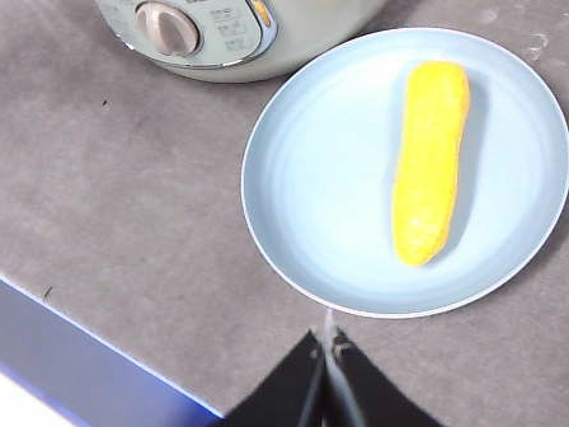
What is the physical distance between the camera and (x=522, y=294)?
12.36 inches

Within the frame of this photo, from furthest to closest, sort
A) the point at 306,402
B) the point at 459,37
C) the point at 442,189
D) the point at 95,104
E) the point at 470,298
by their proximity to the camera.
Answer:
1. the point at 95,104
2. the point at 459,37
3. the point at 442,189
4. the point at 470,298
5. the point at 306,402

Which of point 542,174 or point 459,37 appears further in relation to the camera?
point 459,37

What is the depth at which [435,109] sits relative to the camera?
33.6cm

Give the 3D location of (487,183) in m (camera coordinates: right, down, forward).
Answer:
(0.124, -0.018, 0.344)

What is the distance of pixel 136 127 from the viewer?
0.455m

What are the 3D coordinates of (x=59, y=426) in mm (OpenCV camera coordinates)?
(-144, 137, 376)

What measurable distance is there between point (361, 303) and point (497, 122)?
0.146 metres

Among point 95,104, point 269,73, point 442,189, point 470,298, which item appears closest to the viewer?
point 470,298

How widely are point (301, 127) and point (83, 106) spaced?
0.638ft

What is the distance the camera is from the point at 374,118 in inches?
15.27

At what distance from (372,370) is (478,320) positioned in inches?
9.11

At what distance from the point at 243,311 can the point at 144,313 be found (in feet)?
0.228

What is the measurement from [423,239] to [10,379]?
0.292 meters

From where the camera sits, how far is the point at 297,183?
383mm

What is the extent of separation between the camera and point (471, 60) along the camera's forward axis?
0.372 meters

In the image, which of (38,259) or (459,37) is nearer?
(459,37)

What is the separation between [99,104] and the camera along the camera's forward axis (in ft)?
1.563

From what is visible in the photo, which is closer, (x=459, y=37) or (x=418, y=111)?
(x=418, y=111)

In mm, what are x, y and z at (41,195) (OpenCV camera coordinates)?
(-184, -14, 453)

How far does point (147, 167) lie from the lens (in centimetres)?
43.5

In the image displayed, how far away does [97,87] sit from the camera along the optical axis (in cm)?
48.6

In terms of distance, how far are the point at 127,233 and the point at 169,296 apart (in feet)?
0.205
